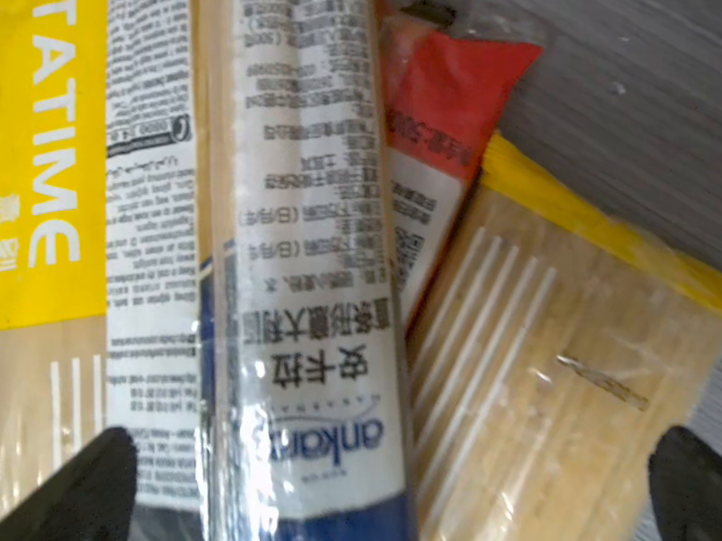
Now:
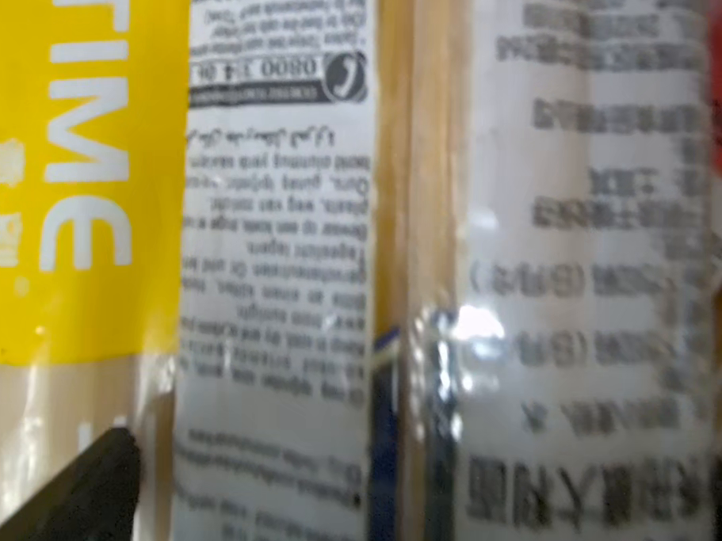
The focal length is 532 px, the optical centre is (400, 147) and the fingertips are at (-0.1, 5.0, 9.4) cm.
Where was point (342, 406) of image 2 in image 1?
[185, 303]
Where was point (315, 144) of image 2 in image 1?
[167, 166]
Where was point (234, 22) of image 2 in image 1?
[126, 107]
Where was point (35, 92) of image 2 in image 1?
[24, 163]
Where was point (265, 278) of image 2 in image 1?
[146, 243]
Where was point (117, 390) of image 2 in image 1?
[74, 341]
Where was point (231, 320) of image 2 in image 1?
[130, 271]
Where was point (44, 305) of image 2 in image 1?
[31, 288]
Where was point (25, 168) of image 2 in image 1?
[20, 209]
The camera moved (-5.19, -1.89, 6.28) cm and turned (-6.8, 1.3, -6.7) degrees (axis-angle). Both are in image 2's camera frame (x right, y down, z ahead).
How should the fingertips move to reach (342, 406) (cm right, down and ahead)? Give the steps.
Match in image 1: (185, 303)
Lens distortion: small
With the camera's turn undone = (185, 303) rotated by (6.8, -1.3, 6.7) degrees = (163, 212)
Shift in y = 212 - 406 = -194 px
Pixels from centre = 212 - 147 = 65 px
Depth = (focal length * move down - pixels from centre * move ahead) / shift = (532 * (-1.89) - 65 * 6.28) / (-194) = (-1005.48 - 408.2) / (-194) = -1413.68 / (-194) = 7.3 cm
Right of the camera ~ -0.8 cm
Down from the camera ~ 3.3 cm
Offset = (right, down, depth) - fingertips = (-0.8, 3.3, 7.3) - (-0.1, 5.0, 9.4) = (-0.7, -1.7, -2.1) cm
Would the fingertips close on that exact spot? no
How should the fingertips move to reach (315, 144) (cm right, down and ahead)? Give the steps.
Match in image 1: (167, 166)
Lens distortion: small
With the camera's turn undone = (167, 166) rotated by (6.8, -1.3, 6.7) degrees = (154, 74)
Shift in x = 154 - 315 = -161 px
Pixels from centre = 154 - 400 = -246 px
Depth = (focal length * move right - pixels from centre * move ahead) / shift = (532 * (-5.19) - (-246) * 6.28) / (-161) = (-2761.08 - (-1544.88)) / (-161) = -1216.2 / (-161) = 7.6 cm
Right of the camera = (x - centre x) * depth / focal length = (315 - 400) * 7.6 / 532 = -1.2 cm
Down from the camera = (y - centre y) * depth / focal length = (144 - 147) * 7.6 / 532 = 0.0 cm
Offset = (right, down, depth) - fingertips = (-1.2, 0.0, 7.6) - (-0.1, 5.0, 9.4) = (-1.1, -5.0, -1.8) cm
Would the fingertips close on that exact spot? no
